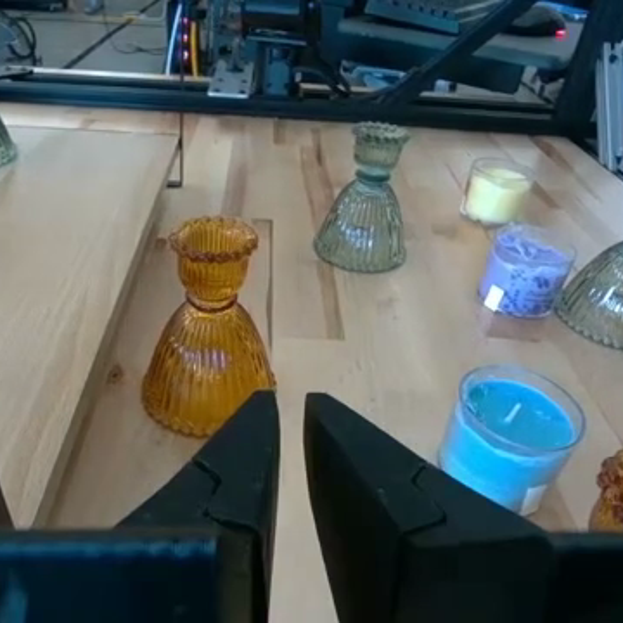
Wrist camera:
**Question:** my fingertips and the amber holder near (205, 338), less than 11 cm apart?
**Answer:** No

